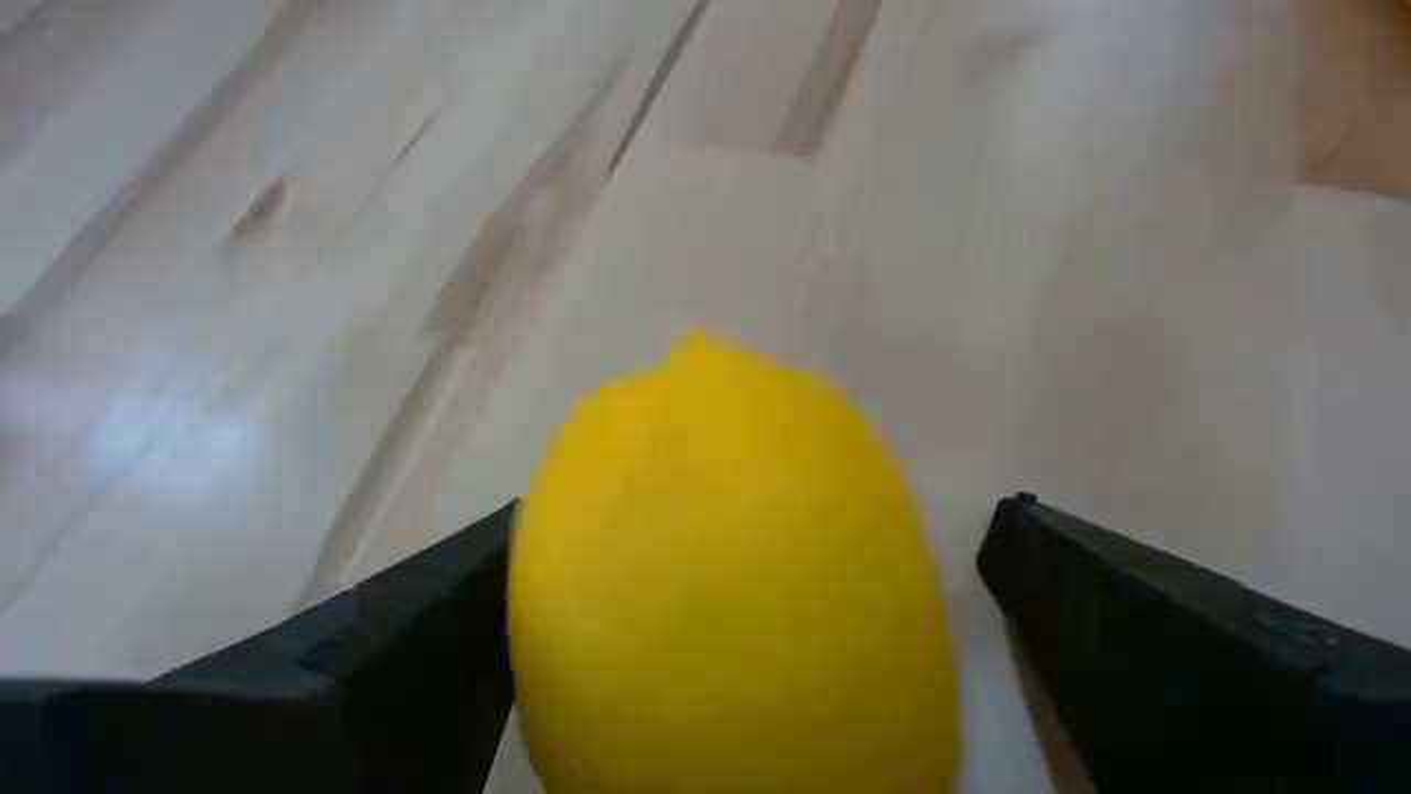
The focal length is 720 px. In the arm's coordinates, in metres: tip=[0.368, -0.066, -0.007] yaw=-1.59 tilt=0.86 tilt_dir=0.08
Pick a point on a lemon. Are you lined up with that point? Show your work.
Lemon: at (728, 576)
Where the gripper would land if lowered straight down: (777, 528)
Error right in the image: about -0.004 m
Error up in the image: about -0.017 m
Image right, in the arm's axes = (cos(yaw), sin(yaw)) = (cos(-1.59), sin(-1.59)) = (-0.019, -1.000)
Image up, in the arm's axes = (-sin(yaw), cos(yaw)) = (1.000, -0.019)
Move = error right * image right + error up * image up = -0.004 * (-0.019, -1.000) + (-0.017) * (1.000, -0.019) = (-0.017, 0.004) m
New position = tip + move = (0.368, -0.066) + (-0.017, 0.004) = (0.351, -0.062) m
Length of the move = sqrt((-0.017)^2 + 0.004^2) = 0.017 m
Lined up (within 0.02 m)? 0.017 < 0.02, so yes
